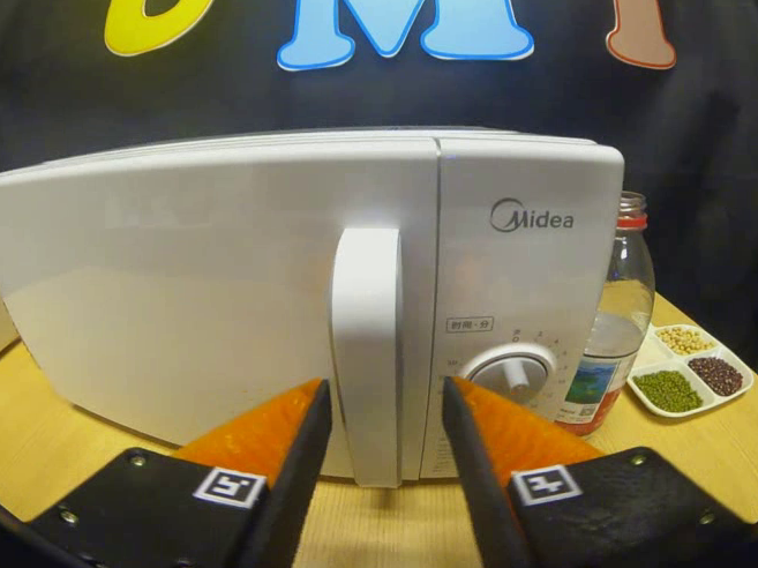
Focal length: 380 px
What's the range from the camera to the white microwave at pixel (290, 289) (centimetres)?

It's 13.0 cm away.

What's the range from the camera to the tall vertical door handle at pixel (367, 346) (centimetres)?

It's 10.8 cm away.

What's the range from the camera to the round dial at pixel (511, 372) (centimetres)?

It's 14.0 cm away.

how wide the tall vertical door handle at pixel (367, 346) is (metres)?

Looks like 0.020 m.

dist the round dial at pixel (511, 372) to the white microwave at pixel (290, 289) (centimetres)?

Around 9.6 cm.

